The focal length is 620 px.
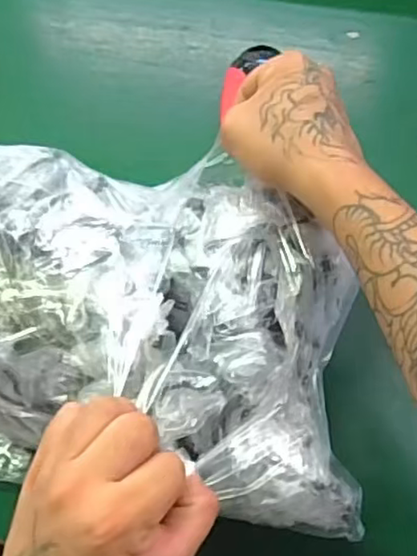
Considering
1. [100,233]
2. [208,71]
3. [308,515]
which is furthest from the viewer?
[208,71]

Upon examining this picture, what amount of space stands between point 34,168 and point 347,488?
288 millimetres

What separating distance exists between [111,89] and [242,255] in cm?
33.7

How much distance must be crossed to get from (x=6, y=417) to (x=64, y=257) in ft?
0.375

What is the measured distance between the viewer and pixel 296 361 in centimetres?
39.3

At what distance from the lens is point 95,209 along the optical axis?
420 millimetres

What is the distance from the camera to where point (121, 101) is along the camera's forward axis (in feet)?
2.152

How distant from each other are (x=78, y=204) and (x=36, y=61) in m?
0.339

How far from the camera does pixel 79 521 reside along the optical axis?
286mm

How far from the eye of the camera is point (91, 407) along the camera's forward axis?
12.73 inches

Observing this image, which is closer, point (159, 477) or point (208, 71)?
point (159, 477)

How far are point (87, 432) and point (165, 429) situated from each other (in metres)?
0.052

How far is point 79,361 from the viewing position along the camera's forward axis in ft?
1.300

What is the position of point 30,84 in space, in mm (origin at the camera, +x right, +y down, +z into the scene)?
(-179, -195, 681)

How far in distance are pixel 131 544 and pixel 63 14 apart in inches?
23.56

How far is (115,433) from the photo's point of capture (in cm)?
30.7

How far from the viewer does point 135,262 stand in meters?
0.408

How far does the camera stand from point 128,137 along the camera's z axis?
637 millimetres

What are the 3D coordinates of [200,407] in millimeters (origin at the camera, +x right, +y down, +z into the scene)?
(-4, 74, 347)

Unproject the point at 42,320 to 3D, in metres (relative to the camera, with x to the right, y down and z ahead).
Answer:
(-0.102, 0.028, 0.398)

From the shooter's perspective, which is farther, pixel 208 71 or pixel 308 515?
pixel 208 71

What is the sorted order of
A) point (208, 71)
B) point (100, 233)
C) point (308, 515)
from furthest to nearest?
point (208, 71) → point (100, 233) → point (308, 515)
